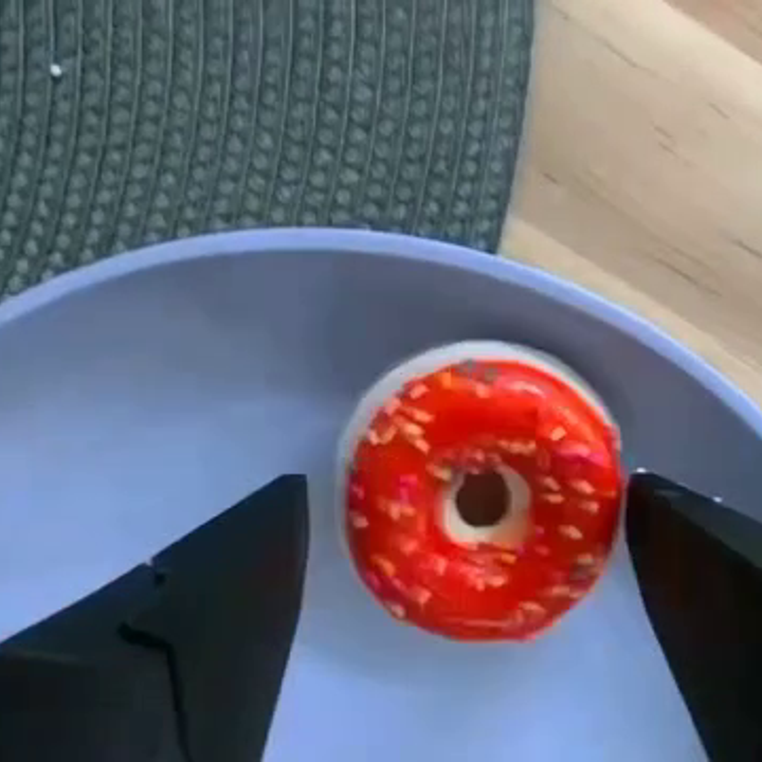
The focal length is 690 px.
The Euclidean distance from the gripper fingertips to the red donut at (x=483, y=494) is 0.4 cm.
